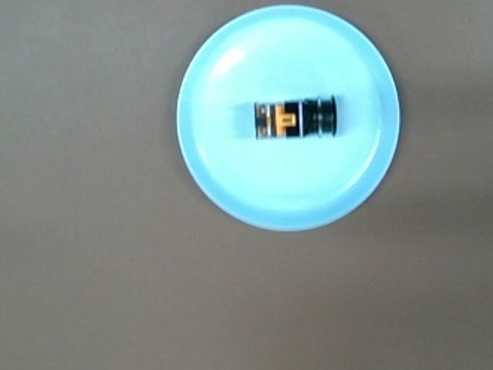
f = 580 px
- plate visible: yes
